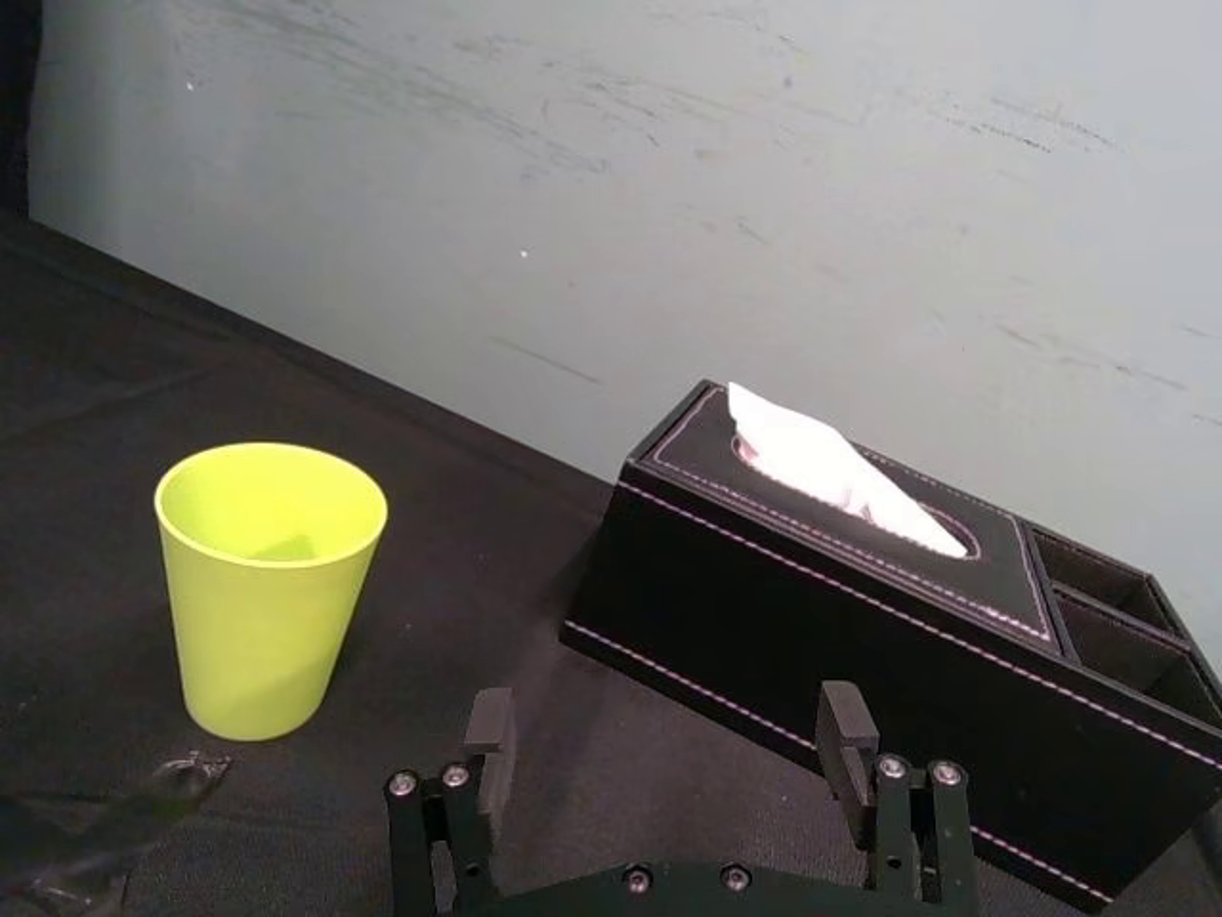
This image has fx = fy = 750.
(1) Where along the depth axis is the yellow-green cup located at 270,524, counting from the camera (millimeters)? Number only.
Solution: 256
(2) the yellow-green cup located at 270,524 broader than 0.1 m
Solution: No.
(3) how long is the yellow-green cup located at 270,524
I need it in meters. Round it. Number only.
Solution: 0.09
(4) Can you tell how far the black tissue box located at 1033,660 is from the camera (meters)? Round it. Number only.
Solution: 0.26
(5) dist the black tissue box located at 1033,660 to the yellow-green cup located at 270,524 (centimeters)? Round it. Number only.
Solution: 27
